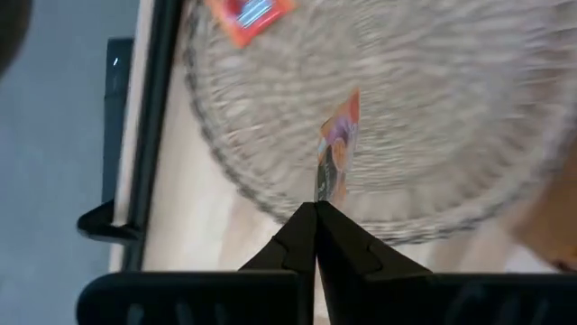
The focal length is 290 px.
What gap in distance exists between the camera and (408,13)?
0.26 m

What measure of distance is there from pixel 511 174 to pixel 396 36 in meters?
0.17

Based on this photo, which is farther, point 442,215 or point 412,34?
point 442,215

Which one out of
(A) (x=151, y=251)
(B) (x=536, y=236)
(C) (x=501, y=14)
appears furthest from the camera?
(A) (x=151, y=251)

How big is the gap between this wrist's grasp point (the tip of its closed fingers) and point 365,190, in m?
0.21

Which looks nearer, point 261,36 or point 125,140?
point 261,36

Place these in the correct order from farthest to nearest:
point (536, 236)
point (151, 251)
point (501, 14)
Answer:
point (151, 251), point (536, 236), point (501, 14)

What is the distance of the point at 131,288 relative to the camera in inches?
1.36

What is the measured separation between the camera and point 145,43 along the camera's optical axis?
0.956 ft

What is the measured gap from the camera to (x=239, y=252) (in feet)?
1.16

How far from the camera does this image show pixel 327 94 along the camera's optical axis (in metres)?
0.28

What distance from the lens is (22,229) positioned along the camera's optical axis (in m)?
1.28

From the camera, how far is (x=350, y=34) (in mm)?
268

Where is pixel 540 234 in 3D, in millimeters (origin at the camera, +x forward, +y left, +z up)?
(283, -245, -67)

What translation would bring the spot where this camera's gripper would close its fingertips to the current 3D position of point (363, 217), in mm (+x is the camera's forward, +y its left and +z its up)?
(205, -69, -36)

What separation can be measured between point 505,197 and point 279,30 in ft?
0.90

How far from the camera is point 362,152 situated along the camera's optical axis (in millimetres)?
296

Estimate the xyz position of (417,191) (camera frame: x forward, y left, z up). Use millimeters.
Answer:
(299, -131, -27)

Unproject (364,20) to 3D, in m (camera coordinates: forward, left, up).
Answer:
(0.263, -0.067, 0.131)

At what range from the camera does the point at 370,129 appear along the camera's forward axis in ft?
0.95

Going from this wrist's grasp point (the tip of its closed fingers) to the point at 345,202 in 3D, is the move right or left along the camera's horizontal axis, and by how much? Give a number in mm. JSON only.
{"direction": "right", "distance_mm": 49}

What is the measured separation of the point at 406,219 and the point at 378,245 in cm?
26.2

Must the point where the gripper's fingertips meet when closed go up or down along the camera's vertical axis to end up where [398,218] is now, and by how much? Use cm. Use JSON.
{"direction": "down", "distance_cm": 3.8}

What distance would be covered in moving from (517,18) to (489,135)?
0.10 m

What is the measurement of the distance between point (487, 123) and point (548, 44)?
7.7 centimetres

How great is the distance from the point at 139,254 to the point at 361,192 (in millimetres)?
284

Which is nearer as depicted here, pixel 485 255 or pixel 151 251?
pixel 485 255
